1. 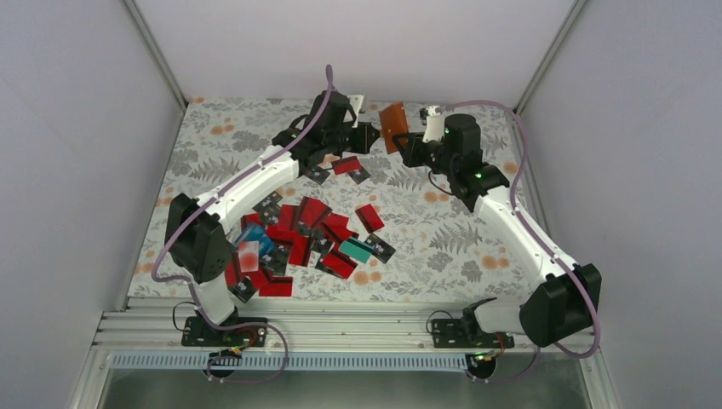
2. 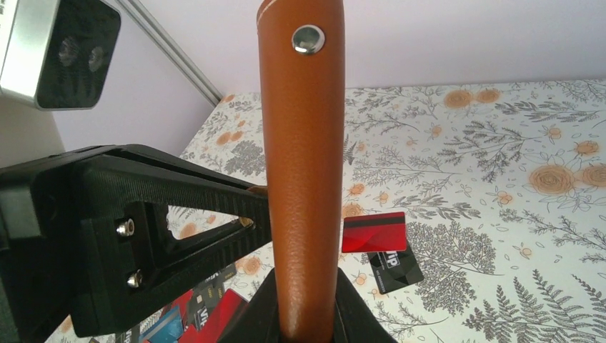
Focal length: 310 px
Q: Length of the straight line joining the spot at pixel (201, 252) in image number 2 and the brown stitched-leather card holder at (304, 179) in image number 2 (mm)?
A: Around 92 millimetres
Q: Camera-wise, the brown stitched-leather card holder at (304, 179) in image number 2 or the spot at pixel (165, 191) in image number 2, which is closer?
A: The brown stitched-leather card holder at (304, 179) in image number 2
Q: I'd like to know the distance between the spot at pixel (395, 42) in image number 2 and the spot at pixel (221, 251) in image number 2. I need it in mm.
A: Around 461 millimetres
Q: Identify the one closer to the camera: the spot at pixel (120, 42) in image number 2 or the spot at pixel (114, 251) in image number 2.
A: The spot at pixel (114, 251) in image number 2
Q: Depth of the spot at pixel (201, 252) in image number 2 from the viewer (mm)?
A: Around 134 millimetres
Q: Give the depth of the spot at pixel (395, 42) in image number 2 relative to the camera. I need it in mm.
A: Around 481 millimetres
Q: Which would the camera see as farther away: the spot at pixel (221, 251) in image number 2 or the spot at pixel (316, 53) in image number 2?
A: The spot at pixel (221, 251) in image number 2
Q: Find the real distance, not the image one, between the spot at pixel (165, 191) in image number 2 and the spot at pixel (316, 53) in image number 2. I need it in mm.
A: Around 83 millimetres
